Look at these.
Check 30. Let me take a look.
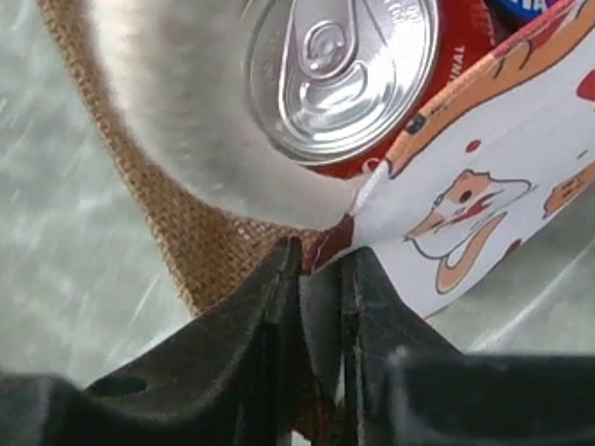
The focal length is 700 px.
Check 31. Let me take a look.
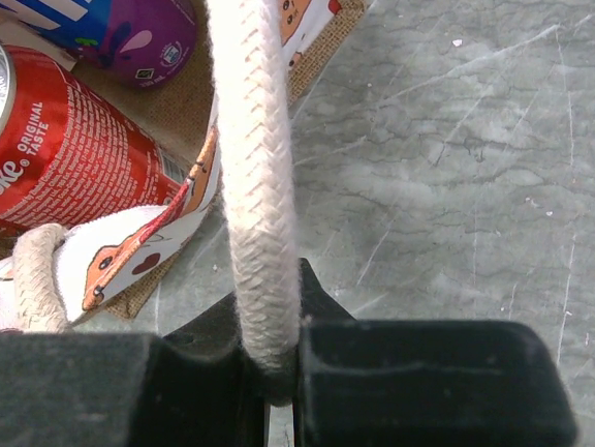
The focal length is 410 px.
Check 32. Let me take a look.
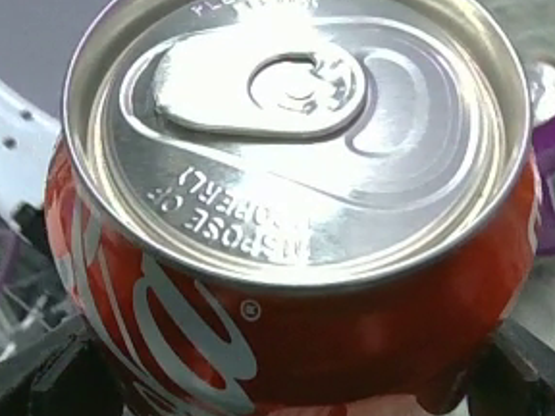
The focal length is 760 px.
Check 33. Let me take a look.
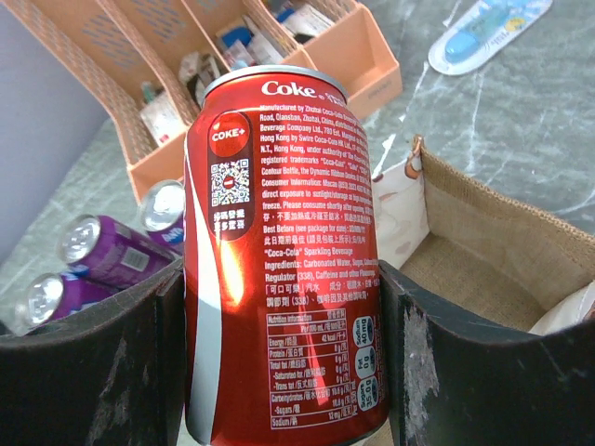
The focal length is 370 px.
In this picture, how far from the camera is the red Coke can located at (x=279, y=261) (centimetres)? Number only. 9.4
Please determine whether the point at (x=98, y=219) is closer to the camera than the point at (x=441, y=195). Nope.
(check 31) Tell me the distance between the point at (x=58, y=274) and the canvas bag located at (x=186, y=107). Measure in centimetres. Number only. 14.7
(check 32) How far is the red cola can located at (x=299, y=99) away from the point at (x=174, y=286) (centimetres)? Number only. 2.5
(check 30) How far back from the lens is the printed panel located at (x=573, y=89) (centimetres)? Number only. 13.2
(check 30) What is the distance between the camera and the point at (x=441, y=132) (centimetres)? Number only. 11.8
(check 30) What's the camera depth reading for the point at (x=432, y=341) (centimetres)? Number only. 9.5
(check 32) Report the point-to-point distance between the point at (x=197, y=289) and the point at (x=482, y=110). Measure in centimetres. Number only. 3.9
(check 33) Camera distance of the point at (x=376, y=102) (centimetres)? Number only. 43.6
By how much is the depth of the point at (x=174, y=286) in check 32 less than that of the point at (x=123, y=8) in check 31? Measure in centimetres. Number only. 9.6
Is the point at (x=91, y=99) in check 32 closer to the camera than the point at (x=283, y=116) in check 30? Yep.
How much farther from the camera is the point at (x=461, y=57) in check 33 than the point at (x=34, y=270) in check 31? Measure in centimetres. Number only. 32.3
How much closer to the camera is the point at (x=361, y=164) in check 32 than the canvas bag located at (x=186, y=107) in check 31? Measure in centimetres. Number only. 14.9
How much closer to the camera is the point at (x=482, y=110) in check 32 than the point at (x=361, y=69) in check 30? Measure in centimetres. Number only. 6.1
